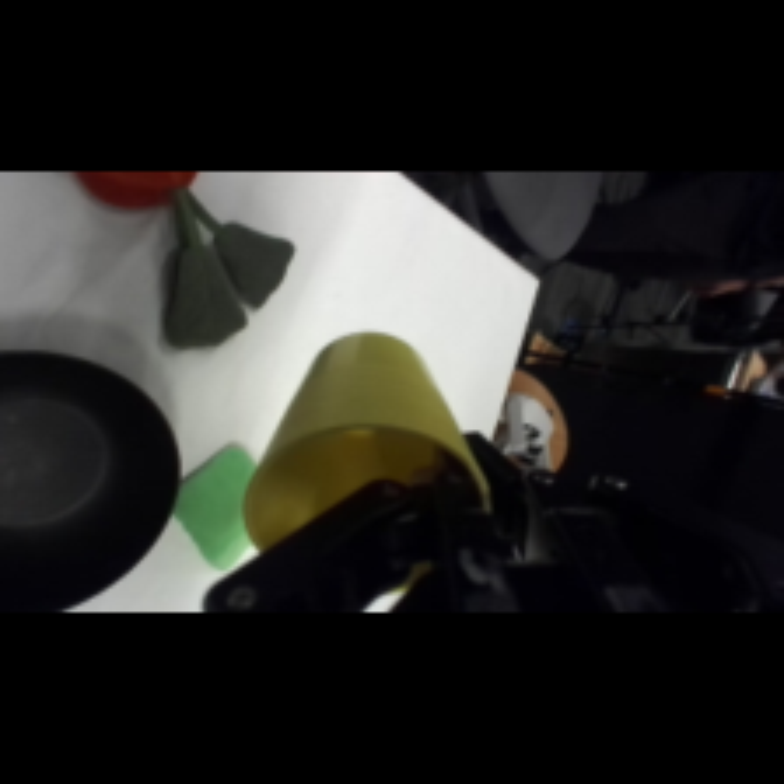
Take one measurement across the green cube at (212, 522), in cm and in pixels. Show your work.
Physical span ≈ 9.4 cm
Edge pixels: (211, 564), (216, 453)
Apparent span = √((216 − 211)² + (564 − 453)²) = 111 px
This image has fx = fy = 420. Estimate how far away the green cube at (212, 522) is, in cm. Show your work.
Distance = focal length × physical span ÷ apparent span = 420 × 9.4 ÷ 111 = 35.6 cm
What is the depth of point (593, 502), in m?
0.114
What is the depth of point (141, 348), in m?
0.337
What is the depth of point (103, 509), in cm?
32.0
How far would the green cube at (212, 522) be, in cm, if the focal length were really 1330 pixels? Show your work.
Distance = focal length × physical span ÷ apparent span = 1330 × 9.4 ÷ 111 = 112.6 cm
